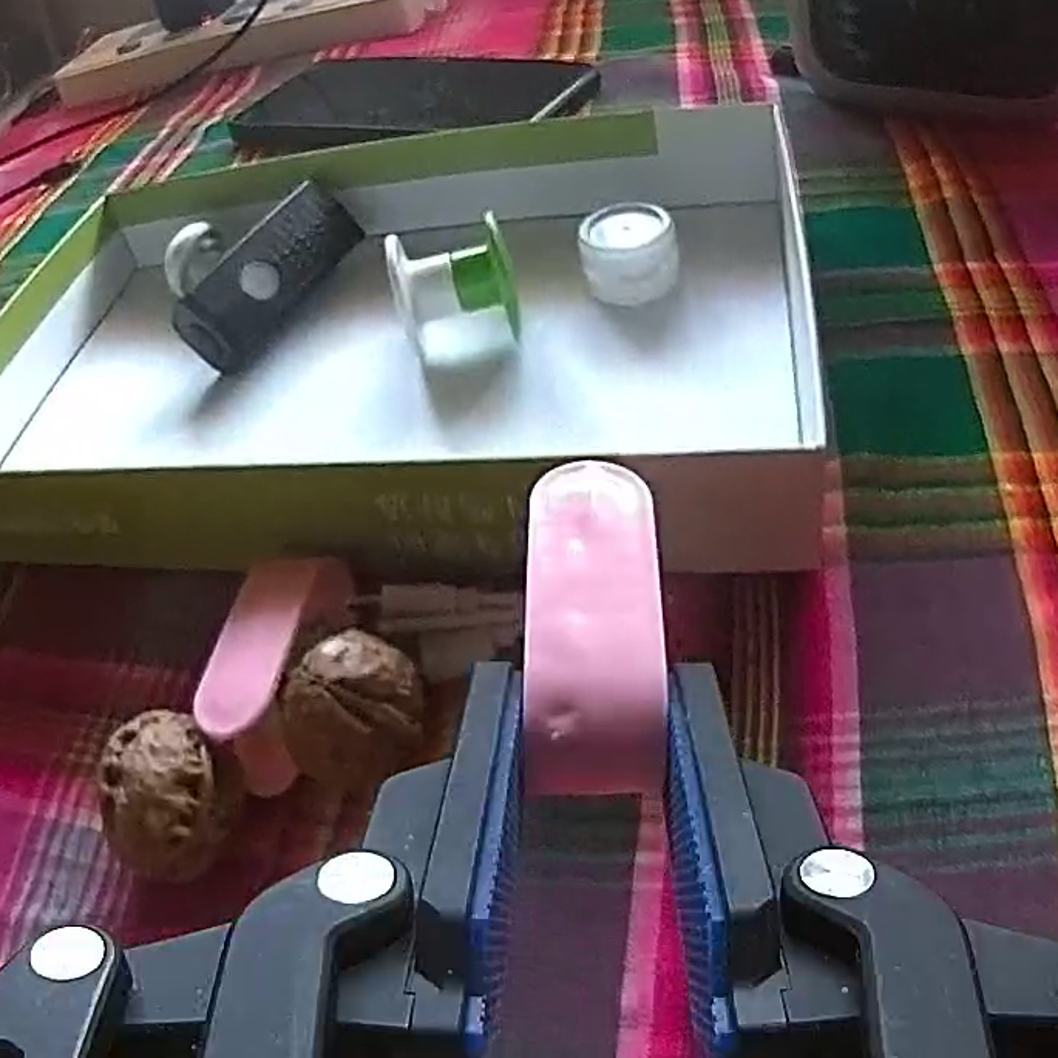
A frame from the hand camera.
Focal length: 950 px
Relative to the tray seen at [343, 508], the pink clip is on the right in the image.
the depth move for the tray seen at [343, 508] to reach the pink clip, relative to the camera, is closer
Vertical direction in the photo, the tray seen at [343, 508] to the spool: up.
